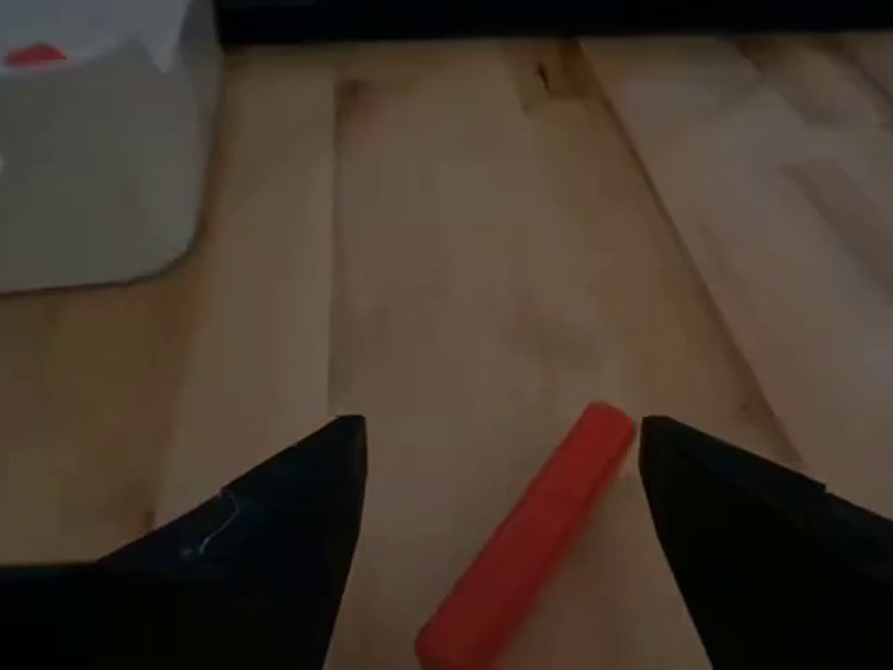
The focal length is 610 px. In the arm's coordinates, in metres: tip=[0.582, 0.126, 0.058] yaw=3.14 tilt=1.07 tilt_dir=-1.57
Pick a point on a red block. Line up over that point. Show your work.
Red block: pixel (531, 536)
Going straight down, the gripper lands at: (500, 535)
Offset right in the picture: about 0.007 m
Offset up in the picture: about -0.001 m
Picture right, in the arm's axes = (cos(yaw), sin(yaw)) = (cos(3.14), sin(3.14)) = (-1.000, 0.002)
Picture up, in the arm's axes = (-sin(yaw), cos(yaw)) = (-0.002, -1.000)
Move = offset right * picture right + offset up * picture up = 0.007 * (-1.000, 0.002) + (-0.001) * (-0.002, -1.000) = (-0.007, 0.001) m
Goal = tip + move = (0.582, 0.126) + (-0.007, 0.001) = (0.575, 0.127) m
Length of the move = sqrt((-0.007)^2 + 0.001^2) = 0.007 m
Lined up before moving (within 0.02 m)? 0.007 < 0.02, so yes
